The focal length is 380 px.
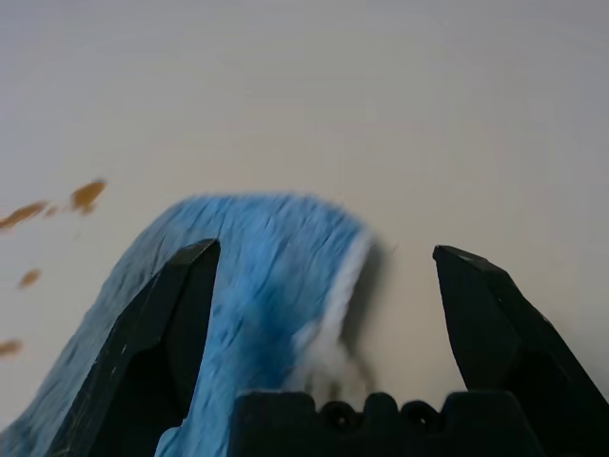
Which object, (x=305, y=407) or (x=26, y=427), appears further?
(x=26, y=427)

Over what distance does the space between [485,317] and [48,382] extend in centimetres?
18.5

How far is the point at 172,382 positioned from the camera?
80 millimetres

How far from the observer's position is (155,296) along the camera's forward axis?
0.09 meters

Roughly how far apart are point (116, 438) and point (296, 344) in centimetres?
8.8

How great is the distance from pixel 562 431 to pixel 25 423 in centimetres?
19.1

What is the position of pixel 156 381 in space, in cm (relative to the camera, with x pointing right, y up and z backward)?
(-3.0, -3.2, -7.8)

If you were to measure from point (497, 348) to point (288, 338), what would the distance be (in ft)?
0.27

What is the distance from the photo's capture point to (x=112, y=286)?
189 mm

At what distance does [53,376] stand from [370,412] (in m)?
0.17

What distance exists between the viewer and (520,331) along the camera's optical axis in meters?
0.08

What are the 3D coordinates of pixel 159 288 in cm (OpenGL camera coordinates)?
(-3.3, -1.4, -8.9)

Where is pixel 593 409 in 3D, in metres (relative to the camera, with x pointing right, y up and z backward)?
(0.050, -0.031, -0.063)

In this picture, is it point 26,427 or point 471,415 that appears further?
point 26,427

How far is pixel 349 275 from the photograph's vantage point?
154 millimetres

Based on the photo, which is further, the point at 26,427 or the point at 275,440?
the point at 26,427

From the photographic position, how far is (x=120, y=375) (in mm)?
67

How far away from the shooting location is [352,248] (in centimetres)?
16.0

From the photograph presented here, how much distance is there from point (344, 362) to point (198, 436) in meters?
0.06

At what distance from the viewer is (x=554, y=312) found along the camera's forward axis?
0.14 metres

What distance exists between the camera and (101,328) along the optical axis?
0.574 feet
